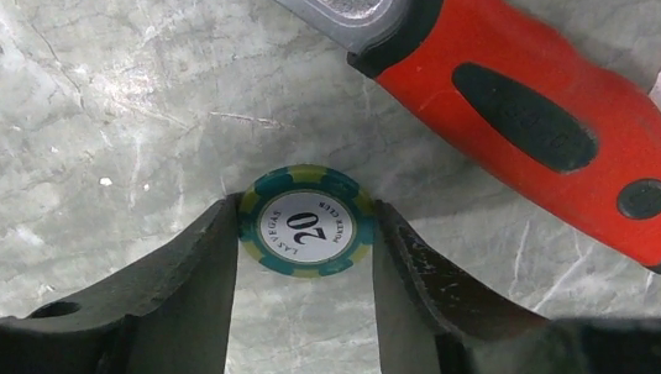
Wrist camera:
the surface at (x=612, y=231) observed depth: 13.7 cm.
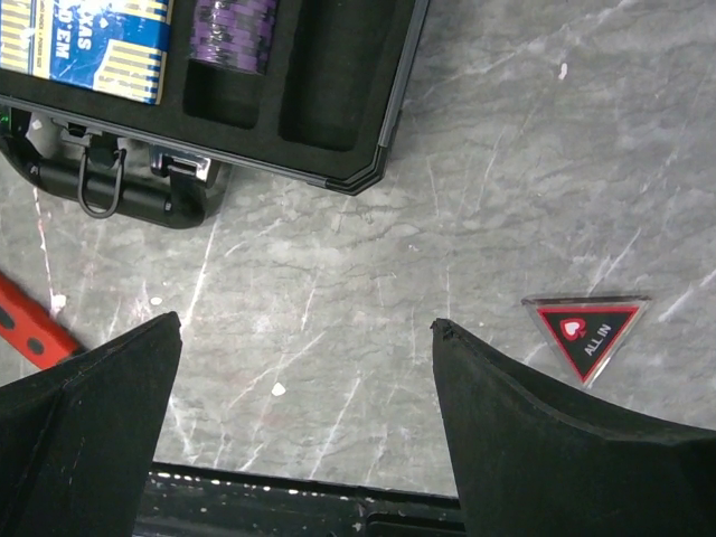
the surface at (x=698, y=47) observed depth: 26.2 cm.
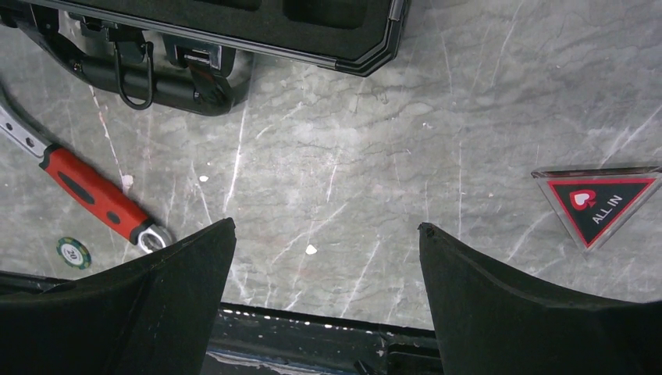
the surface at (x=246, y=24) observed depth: 16.8 cm.
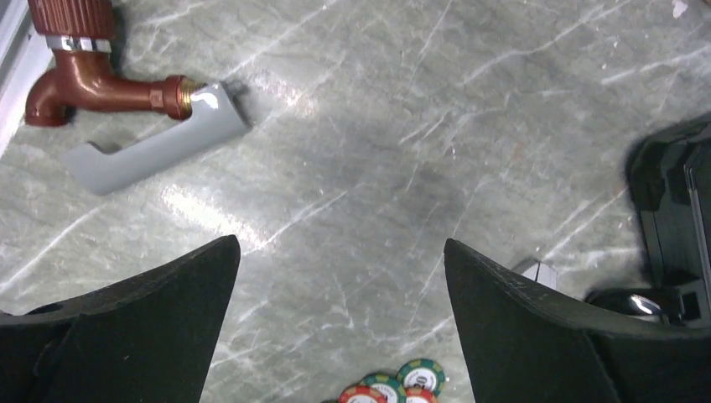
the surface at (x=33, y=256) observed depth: 24.6 cm.
